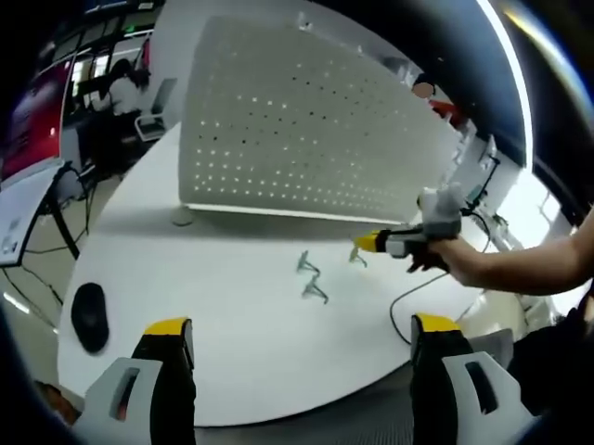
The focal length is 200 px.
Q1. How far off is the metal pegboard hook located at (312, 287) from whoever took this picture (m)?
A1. 0.318

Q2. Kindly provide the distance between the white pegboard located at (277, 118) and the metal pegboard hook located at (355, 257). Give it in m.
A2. 0.312

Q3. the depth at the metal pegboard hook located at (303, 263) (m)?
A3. 0.347

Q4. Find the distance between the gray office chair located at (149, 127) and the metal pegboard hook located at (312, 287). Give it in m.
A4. 2.103

